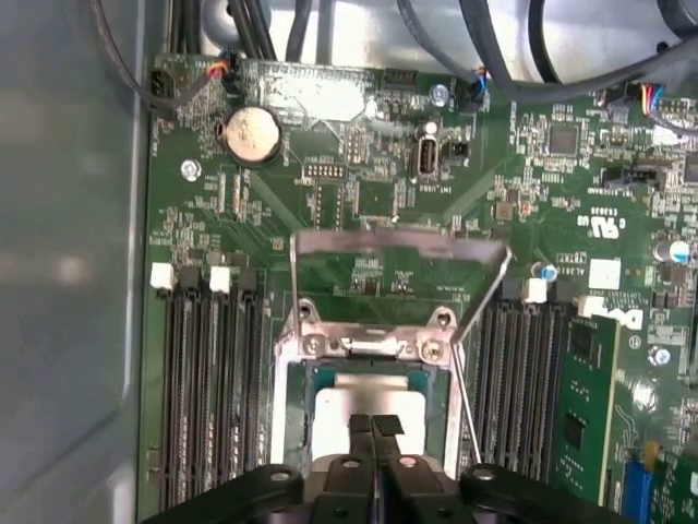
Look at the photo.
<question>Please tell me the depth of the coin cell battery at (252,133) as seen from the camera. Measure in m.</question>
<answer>Somewhere near 0.163 m.</answer>
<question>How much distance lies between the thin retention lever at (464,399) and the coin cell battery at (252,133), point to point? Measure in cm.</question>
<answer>Approximately 13.4 cm.</answer>
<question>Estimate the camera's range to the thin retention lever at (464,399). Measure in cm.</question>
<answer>I'd say 17.6 cm.</answer>
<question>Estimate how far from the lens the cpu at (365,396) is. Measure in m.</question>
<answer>Somewhere near 0.163 m.</answer>
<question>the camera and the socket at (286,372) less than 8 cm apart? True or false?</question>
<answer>False</answer>
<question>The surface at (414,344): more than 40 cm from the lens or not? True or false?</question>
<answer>False</answer>
